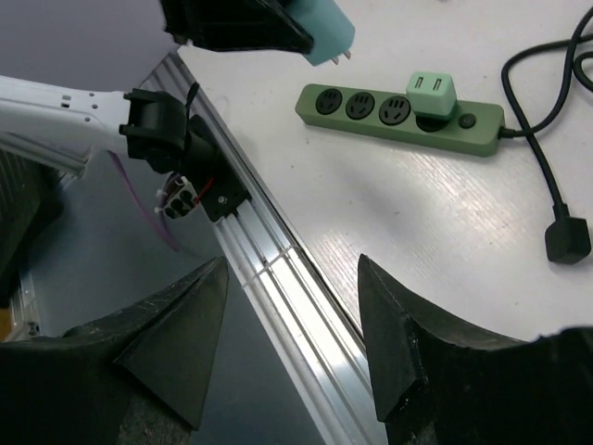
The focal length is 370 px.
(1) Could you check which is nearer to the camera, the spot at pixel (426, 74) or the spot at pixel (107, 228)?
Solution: the spot at pixel (426, 74)
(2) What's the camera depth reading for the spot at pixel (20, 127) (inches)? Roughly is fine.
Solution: approx. 16 inches
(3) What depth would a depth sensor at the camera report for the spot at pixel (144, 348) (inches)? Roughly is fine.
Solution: approx. 3 inches
